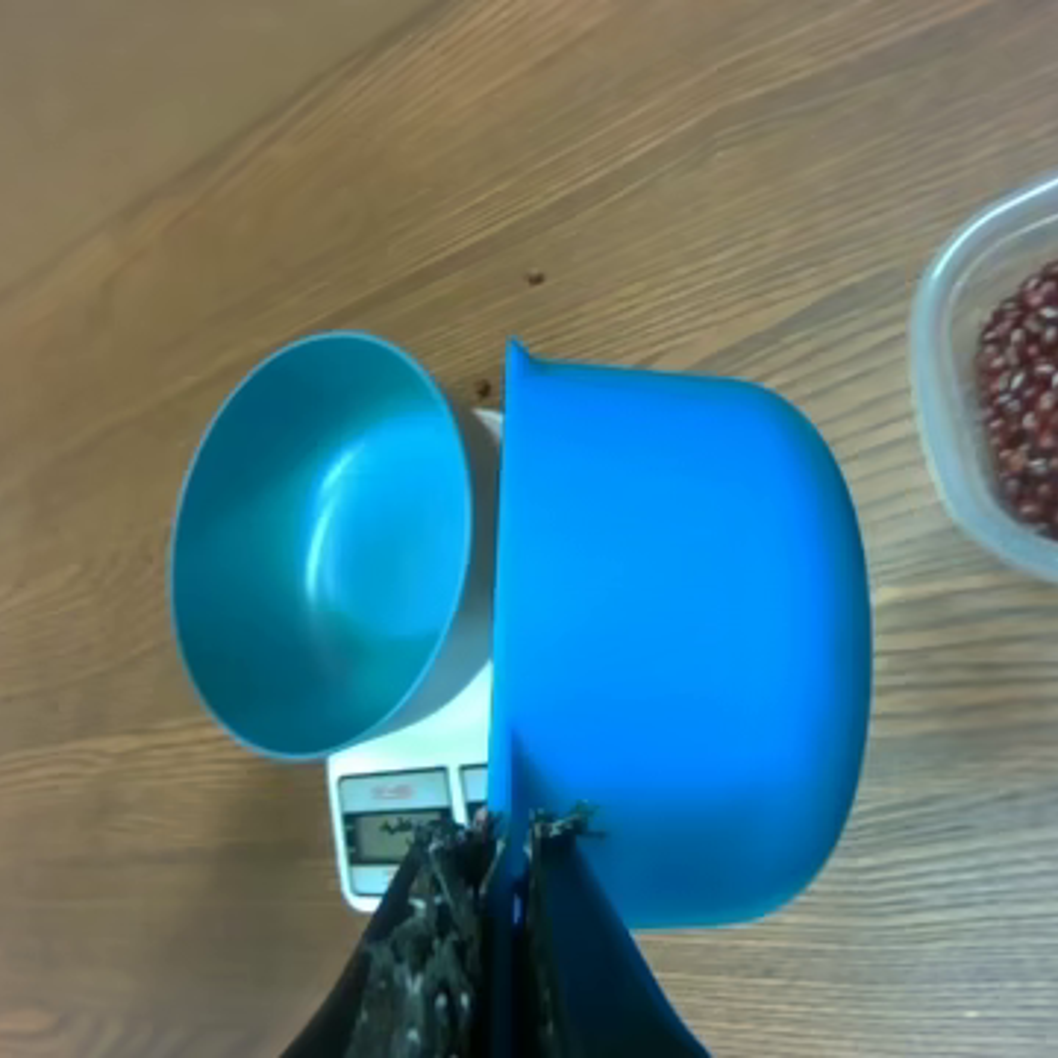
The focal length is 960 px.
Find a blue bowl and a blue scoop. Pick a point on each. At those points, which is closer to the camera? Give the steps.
Blue bowl: pixel (336, 509), depth: about 44.4 cm
Blue scoop: pixel (683, 577), depth: about 10.4 cm
Comparison: 10.4 < 44.4
Closer: blue scoop
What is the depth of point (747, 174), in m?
0.40
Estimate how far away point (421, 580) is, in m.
0.42
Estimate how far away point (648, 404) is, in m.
0.12
